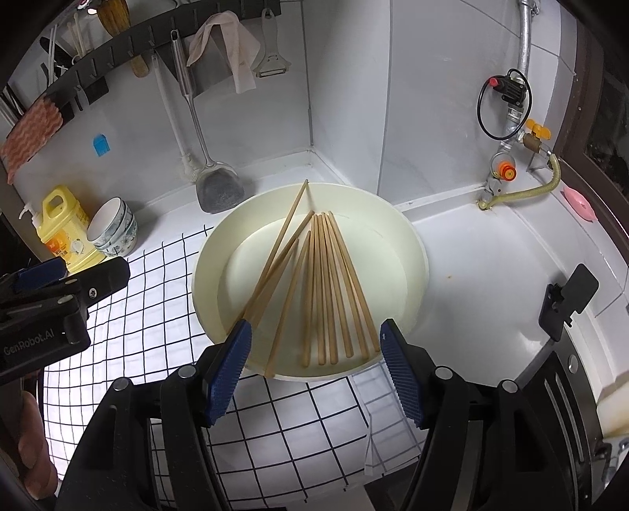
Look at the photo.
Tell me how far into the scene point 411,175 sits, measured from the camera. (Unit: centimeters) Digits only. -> 34.5
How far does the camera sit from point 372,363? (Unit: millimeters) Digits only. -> 207
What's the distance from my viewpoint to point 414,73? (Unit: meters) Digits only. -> 0.205
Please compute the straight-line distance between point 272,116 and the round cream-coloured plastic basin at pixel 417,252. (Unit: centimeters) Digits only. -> 40.2
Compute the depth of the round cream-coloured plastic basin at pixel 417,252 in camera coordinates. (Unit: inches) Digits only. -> 11.4
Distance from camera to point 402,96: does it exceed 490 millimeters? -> no
